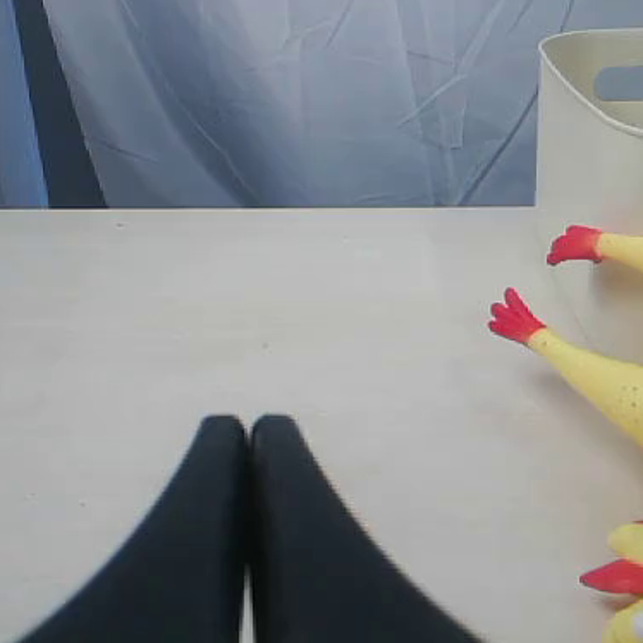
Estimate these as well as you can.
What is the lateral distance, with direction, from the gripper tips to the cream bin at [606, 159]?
18.3 cm right, approximately.
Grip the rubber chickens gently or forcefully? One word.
Gently
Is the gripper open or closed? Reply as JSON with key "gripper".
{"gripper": "closed"}
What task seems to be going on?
sorting rubber chickens with a bin
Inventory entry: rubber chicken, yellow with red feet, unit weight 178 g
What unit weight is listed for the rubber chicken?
178 g
